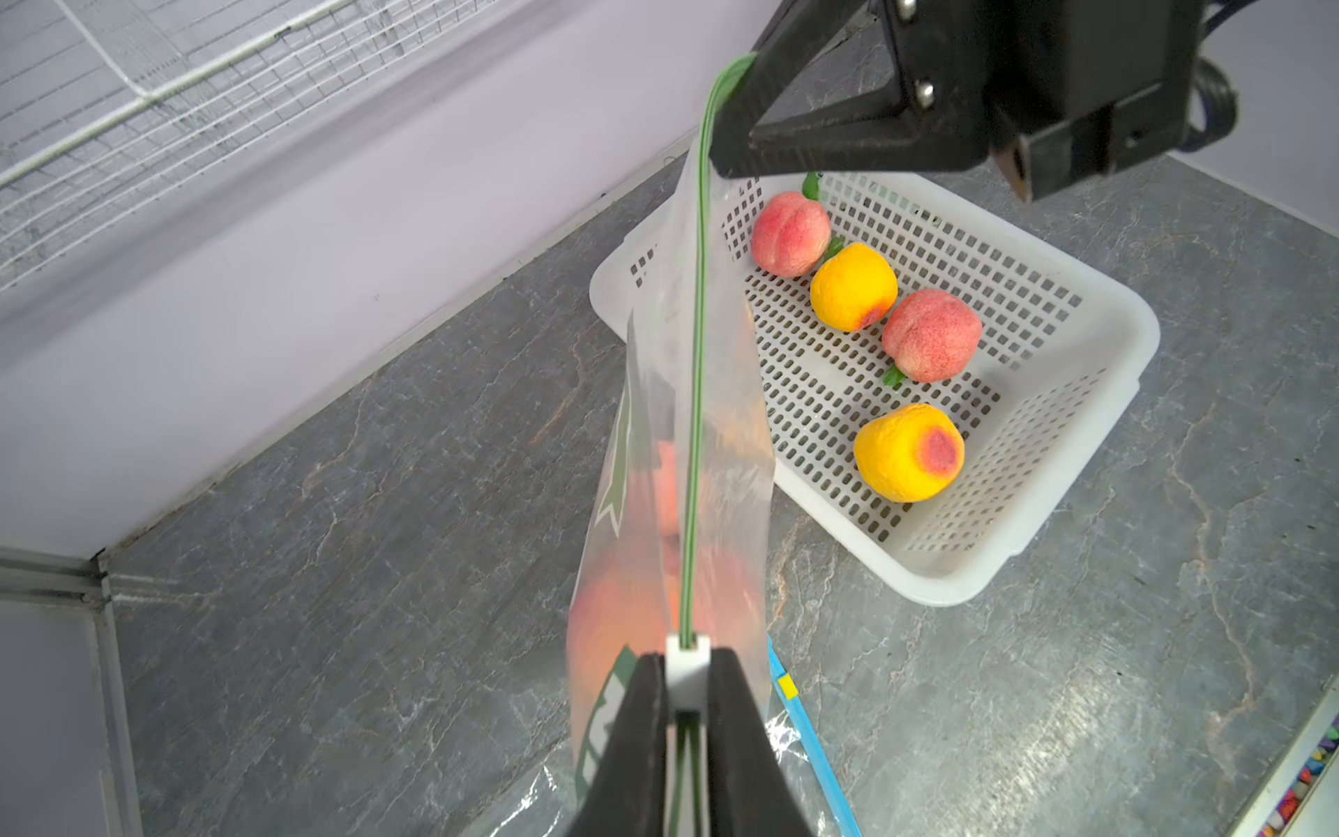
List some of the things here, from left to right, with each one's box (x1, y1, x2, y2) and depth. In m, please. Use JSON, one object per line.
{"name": "white plastic basket", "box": [591, 173, 1159, 605], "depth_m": 0.360}
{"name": "blue pen", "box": [769, 638, 861, 837], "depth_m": 0.342}
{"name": "yellow peach", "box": [854, 403, 964, 502], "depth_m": 0.332}
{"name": "pink peach", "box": [882, 289, 983, 383], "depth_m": 0.370}

